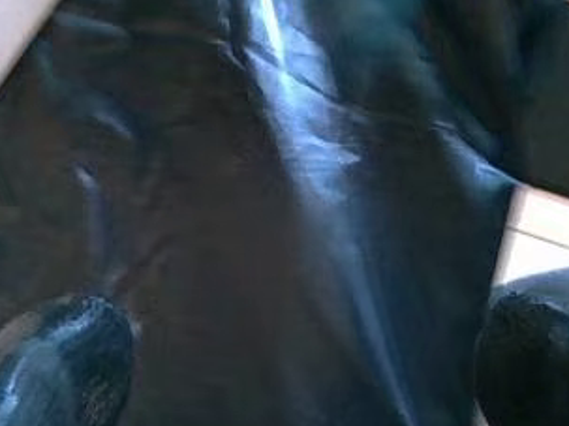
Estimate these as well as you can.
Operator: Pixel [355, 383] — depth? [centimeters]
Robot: 14.4 cm from the camera.
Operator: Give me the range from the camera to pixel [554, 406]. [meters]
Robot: Close to 0.084 m.
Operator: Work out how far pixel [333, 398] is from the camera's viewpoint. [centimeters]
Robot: About 14.2 cm from the camera.
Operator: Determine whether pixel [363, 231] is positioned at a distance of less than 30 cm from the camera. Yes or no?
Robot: yes
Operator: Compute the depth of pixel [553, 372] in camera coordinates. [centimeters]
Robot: 8.5 cm or so.
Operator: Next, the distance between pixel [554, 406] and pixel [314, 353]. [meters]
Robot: Roughly 0.068 m.
